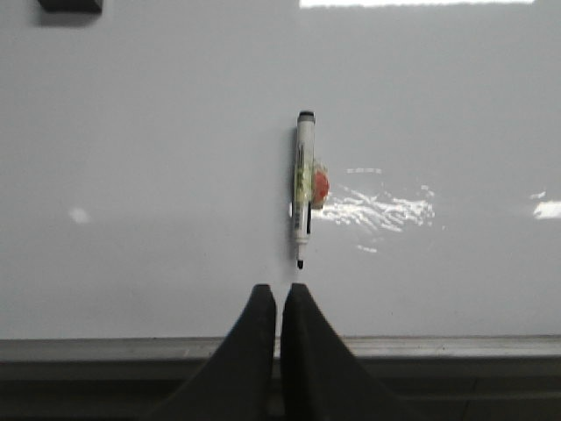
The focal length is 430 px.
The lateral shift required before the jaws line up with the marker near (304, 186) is 2 cm to the right.
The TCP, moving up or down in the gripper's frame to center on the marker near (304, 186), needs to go 5 cm down.
